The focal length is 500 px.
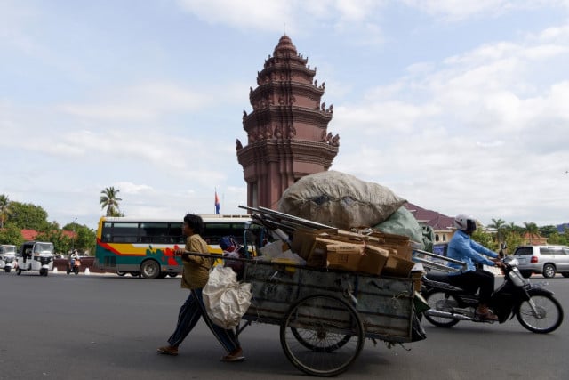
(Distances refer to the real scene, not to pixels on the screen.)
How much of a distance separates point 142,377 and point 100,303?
23.5 feet

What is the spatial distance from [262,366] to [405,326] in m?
1.46

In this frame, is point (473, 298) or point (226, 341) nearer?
point (226, 341)

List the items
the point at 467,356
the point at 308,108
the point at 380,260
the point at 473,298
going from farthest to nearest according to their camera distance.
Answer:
the point at 308,108, the point at 473,298, the point at 467,356, the point at 380,260

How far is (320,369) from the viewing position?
4.81 metres

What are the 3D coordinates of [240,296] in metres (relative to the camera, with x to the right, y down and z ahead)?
(-0.41, 0.99, 4.68)

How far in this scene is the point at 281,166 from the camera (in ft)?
111

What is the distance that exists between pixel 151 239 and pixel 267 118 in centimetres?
1545

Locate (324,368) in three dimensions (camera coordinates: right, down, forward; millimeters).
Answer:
(380, 1715, 4848)

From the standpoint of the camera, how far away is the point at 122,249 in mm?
22172

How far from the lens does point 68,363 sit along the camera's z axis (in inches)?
201

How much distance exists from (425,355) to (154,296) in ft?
28.5

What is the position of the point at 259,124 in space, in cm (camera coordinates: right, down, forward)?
(-180, -469, 3597)

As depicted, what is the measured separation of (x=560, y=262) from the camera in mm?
24391

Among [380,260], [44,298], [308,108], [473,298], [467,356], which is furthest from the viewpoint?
[308,108]

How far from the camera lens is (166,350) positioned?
5402 mm

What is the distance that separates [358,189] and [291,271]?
1386mm

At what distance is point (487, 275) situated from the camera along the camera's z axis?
7027 millimetres

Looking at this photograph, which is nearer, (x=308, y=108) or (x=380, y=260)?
(x=380, y=260)

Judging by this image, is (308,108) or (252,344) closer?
(252,344)

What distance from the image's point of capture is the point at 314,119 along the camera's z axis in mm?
35375

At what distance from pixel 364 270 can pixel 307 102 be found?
3206cm

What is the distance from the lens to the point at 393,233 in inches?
208
